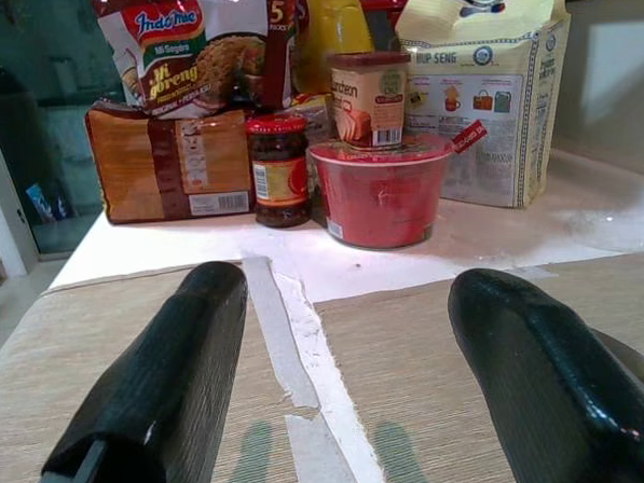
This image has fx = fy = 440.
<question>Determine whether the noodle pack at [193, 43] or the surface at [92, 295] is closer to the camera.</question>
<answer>the surface at [92, 295]</answer>
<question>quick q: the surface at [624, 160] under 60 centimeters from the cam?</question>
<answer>yes</answer>
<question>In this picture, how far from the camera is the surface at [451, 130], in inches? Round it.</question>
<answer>19 inches</answer>
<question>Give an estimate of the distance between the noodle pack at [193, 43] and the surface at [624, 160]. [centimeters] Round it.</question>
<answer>47 centimeters</answer>
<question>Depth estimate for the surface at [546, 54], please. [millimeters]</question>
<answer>408 millimeters</answer>
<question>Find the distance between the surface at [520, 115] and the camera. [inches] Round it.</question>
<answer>17 inches</answer>
